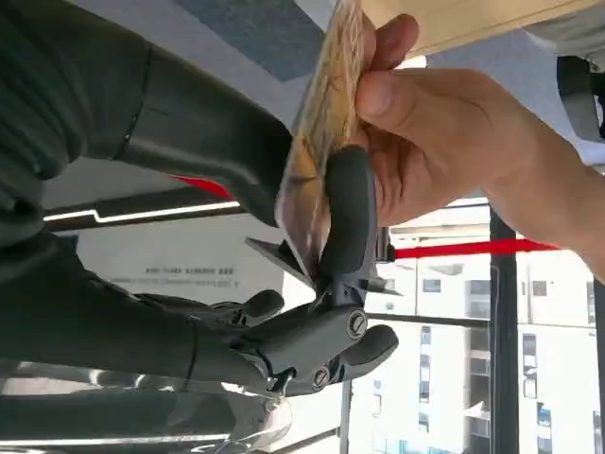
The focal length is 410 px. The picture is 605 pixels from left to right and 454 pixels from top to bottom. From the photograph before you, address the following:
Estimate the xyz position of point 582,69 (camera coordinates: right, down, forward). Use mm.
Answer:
(506, -285, 703)

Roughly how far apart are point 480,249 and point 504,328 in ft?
6.22

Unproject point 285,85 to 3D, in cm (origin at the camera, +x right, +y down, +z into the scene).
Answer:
(-8.0, -71.7, 208.4)

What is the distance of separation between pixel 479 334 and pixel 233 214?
2.30 m

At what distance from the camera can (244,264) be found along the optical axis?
335.1 centimetres

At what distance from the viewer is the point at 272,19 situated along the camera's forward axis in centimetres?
162.0

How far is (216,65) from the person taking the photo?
6.514ft

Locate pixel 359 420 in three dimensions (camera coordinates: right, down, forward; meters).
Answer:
(0.511, 1.713, 3.572)

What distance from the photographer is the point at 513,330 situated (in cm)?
286.8

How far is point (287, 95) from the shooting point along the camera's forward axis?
2.18m

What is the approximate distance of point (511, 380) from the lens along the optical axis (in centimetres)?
277.8

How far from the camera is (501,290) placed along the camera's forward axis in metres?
2.95

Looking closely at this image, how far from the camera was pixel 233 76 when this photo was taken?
2067 mm

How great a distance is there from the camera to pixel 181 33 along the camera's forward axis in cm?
178.3
